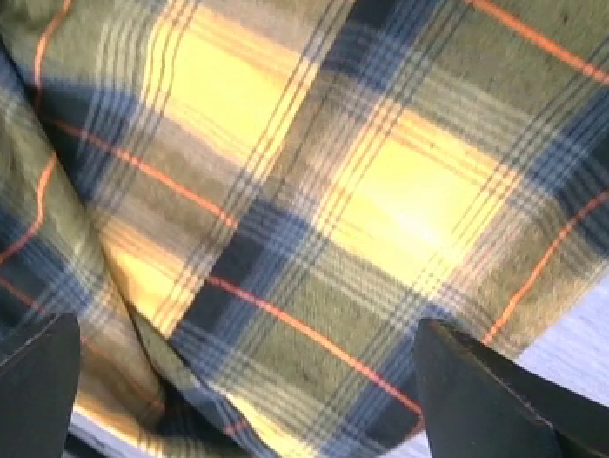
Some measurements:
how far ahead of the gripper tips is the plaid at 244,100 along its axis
103 mm.
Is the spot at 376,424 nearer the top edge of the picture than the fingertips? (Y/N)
N.
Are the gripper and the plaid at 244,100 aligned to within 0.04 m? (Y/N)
Y.
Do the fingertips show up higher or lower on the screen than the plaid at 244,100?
Lower.
